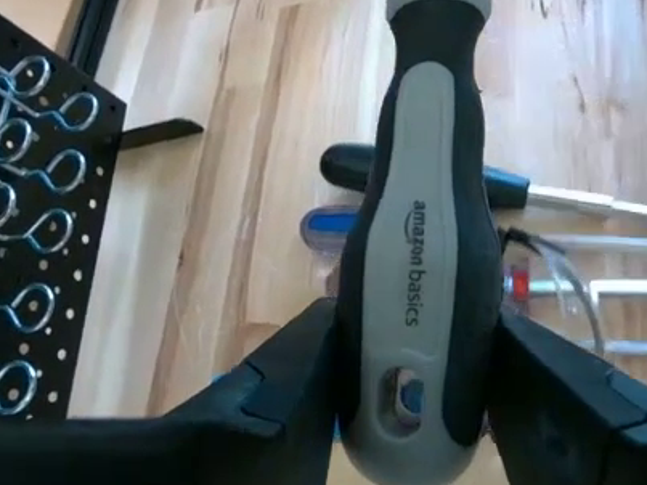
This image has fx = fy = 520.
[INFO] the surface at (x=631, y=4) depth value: 28.6 centimetres.
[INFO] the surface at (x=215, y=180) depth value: 37.6 centimetres.
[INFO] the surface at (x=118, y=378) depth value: 35.4 centimetres.
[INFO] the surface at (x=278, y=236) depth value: 33.7 centimetres.
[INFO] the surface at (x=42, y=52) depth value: 33.9 centimetres.
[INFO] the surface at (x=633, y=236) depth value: 24.7 centimetres.
